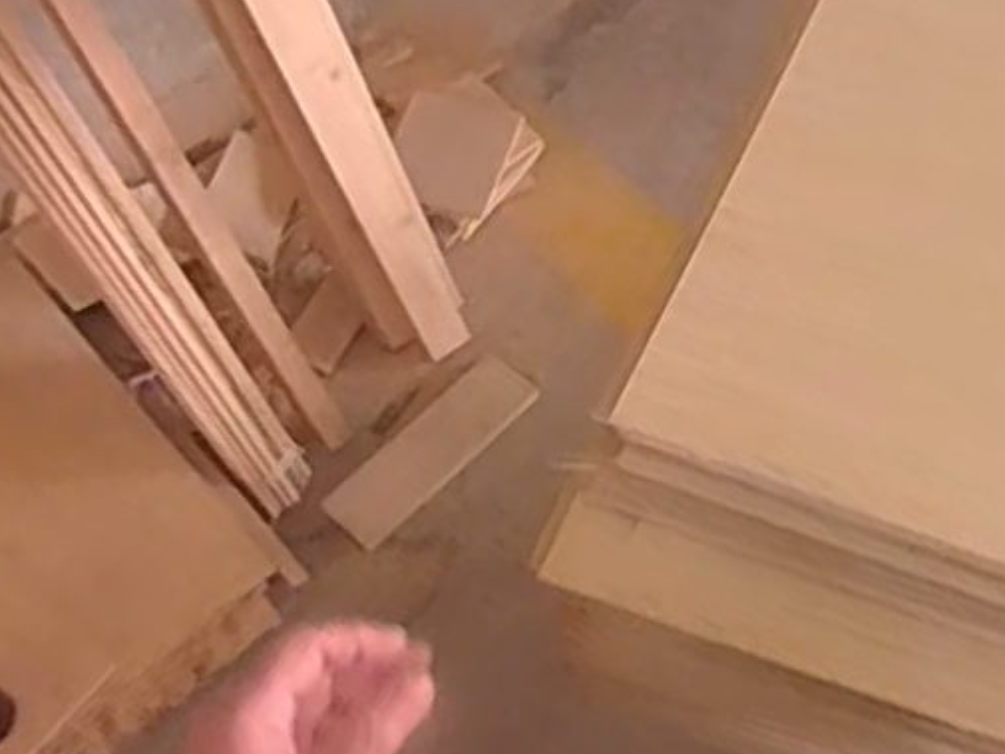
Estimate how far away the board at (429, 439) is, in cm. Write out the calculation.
Opposite edges: (341, 529), (516, 372)
True size ≈ 32.7 cm
Size in pixels = √((516 - 341)² + (529 - 372)²) = 235 px
Focal length ≈ 1240 px
Distance from the camera = focal length × true size / size in pixels = 1240 × 32.7 / 235 = 172.5 cm
